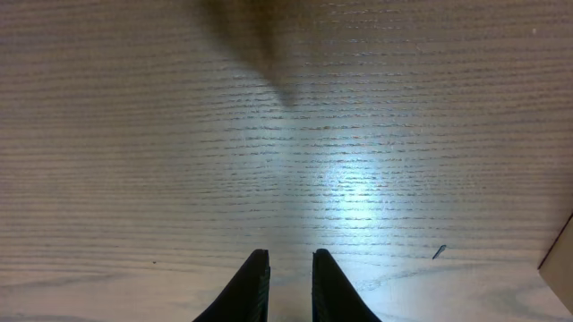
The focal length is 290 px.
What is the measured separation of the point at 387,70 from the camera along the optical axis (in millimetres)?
129

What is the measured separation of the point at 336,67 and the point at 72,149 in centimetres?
14.5

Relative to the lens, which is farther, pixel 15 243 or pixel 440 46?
pixel 15 243

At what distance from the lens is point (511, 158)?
0.490ft

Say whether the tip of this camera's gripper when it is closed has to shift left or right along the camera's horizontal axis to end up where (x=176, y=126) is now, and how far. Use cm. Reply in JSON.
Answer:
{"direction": "left", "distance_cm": 5.5}

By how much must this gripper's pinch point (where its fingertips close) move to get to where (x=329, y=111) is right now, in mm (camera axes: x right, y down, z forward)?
(21, -58, 45)

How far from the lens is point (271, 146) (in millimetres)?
151

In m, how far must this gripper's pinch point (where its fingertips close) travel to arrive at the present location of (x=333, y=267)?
0.02

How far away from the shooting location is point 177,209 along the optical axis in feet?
0.57

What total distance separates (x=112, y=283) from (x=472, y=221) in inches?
9.87

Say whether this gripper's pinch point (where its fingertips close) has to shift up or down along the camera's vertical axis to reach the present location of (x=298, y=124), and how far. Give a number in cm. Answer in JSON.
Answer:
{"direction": "up", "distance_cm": 5.2}

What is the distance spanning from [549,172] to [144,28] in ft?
0.69

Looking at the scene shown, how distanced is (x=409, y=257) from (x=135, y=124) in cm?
18.1

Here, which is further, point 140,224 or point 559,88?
point 140,224

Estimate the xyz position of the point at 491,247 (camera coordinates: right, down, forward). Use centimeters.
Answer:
(12.9, 5.4, 18.2)

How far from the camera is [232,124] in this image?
0.476ft

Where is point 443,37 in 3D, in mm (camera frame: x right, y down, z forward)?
(65, -52, 121)

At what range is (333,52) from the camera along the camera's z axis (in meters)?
0.13

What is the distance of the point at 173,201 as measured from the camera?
0.564 feet

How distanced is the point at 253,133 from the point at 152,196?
0.07 meters

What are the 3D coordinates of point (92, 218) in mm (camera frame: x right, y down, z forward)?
(-123, 36, 181)

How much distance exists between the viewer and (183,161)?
15.7 centimetres

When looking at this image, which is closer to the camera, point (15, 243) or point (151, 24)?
point (151, 24)

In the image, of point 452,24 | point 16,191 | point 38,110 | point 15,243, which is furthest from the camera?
point 15,243

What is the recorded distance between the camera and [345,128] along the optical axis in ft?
0.47

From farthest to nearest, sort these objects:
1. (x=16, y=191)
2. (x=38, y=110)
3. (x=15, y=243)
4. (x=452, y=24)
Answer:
1. (x=15, y=243)
2. (x=16, y=191)
3. (x=38, y=110)
4. (x=452, y=24)

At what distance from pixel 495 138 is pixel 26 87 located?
0.757 feet
